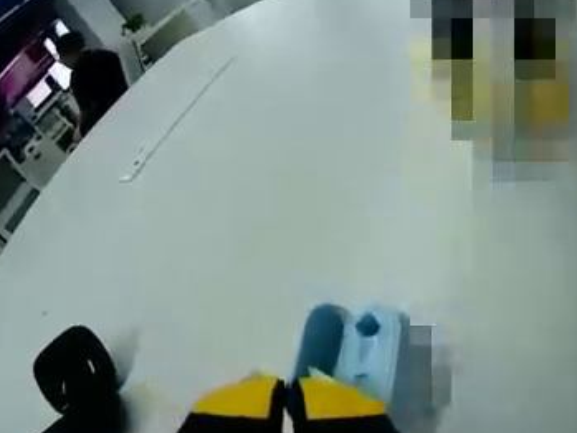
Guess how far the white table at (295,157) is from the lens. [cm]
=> 28.6 centimetres.
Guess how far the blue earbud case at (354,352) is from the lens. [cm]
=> 11.1 centimetres.
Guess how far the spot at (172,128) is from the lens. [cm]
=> 49.6 centimetres.
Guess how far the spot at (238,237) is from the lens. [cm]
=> 25.8 centimetres.
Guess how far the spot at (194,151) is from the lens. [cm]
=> 39.7 centimetres.
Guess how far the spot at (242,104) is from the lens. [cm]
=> 41.3 centimetres.
